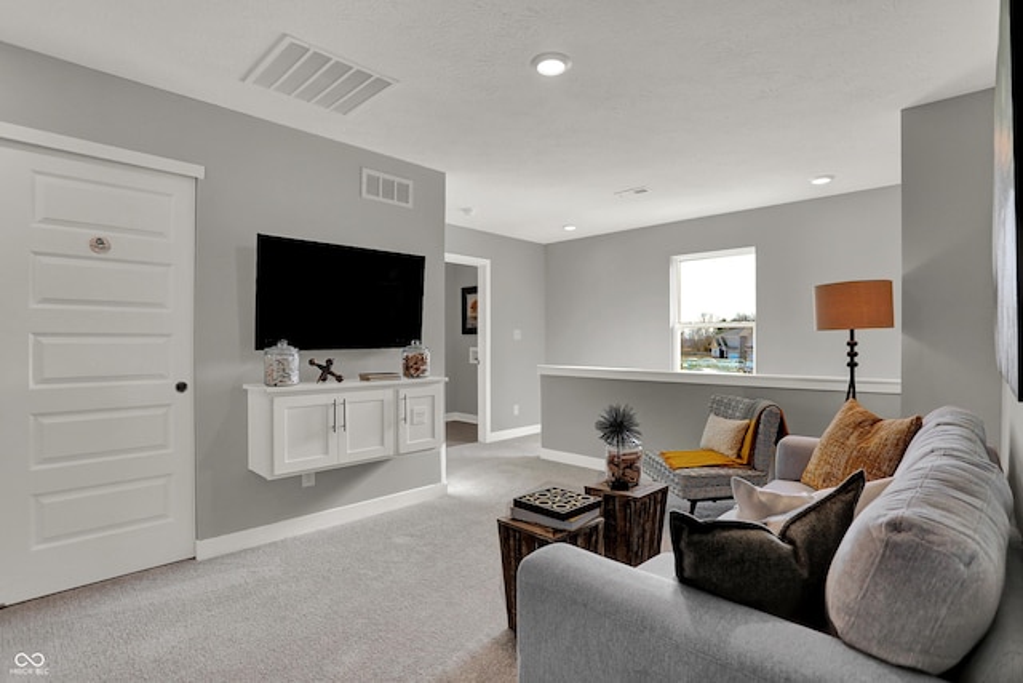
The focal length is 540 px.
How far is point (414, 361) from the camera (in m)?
3.768
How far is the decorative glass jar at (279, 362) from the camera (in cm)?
308.8
